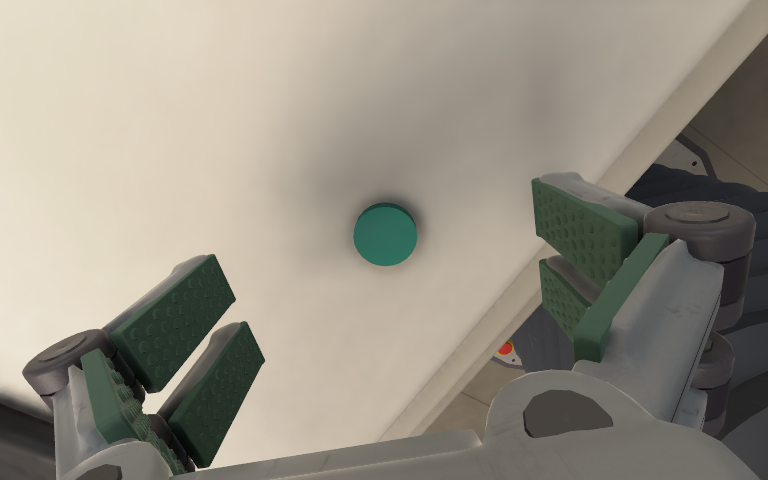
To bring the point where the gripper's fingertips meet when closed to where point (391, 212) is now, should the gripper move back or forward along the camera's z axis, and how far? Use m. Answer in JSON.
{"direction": "forward", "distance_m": 0.040}

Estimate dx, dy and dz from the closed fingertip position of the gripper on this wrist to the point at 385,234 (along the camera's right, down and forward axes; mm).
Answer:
(1, -18, 44)

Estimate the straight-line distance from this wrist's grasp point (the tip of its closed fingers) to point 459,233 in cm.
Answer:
6.8

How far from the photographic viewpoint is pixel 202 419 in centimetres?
10.3

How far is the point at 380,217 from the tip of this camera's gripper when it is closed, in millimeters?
48

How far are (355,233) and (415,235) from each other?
0.030 meters

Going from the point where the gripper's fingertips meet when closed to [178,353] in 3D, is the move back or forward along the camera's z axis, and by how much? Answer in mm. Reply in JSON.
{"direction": "back", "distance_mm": 30}

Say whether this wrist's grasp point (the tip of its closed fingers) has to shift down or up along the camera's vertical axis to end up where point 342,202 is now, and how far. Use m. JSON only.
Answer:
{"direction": "up", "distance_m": 0.034}

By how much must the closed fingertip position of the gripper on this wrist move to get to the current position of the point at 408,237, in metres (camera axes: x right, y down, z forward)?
(0.013, -0.016, 0.045)

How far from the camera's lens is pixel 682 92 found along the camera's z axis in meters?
0.198

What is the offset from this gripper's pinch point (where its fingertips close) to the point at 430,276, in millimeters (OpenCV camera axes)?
(26, 5, 62)

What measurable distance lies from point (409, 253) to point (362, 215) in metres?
0.031

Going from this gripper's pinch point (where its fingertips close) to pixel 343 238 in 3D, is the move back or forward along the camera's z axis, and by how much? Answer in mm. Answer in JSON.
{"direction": "forward", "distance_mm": 54}

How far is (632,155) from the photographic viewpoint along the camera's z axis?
8.35 inches

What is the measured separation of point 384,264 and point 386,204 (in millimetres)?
31

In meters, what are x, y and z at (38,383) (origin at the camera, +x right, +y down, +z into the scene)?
(-0.074, 0.031, 0.074)

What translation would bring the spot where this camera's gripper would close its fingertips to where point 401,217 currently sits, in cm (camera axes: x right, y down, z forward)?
(0.9, -2.6, 4.1)

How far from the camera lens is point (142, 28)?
148mm

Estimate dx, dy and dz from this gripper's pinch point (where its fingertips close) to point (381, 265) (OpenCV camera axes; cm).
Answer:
(-0.1, -0.2, 5.1)

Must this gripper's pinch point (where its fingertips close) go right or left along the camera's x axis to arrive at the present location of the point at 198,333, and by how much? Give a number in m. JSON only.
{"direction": "left", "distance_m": 0.057}
